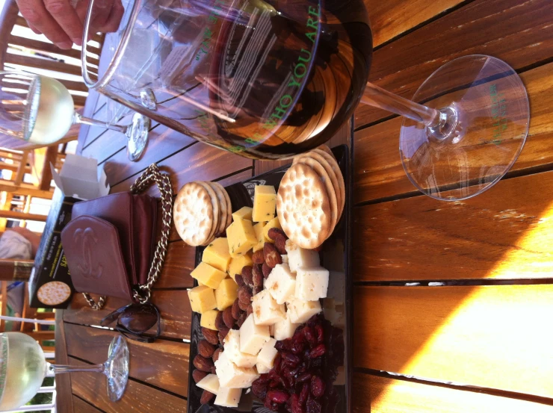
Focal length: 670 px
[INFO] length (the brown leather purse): 7 inches
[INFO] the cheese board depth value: 21 inches
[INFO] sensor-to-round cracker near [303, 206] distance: 21 inches
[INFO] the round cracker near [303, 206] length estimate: 3 inches
